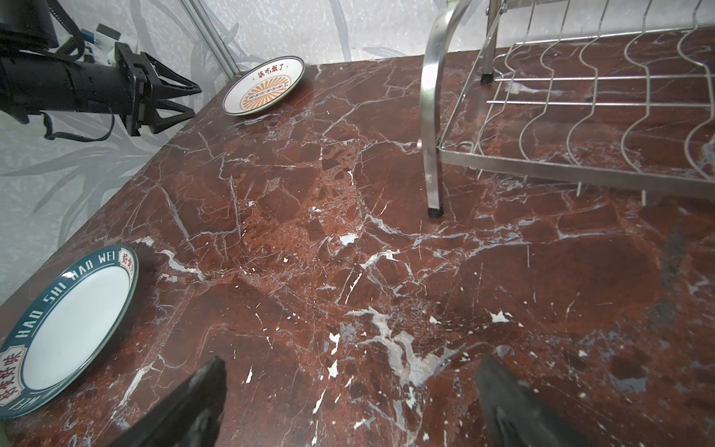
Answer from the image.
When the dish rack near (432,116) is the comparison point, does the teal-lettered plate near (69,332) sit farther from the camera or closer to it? Farther.
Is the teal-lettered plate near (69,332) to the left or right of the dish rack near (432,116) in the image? Left.
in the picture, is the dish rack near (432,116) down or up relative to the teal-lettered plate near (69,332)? Up.
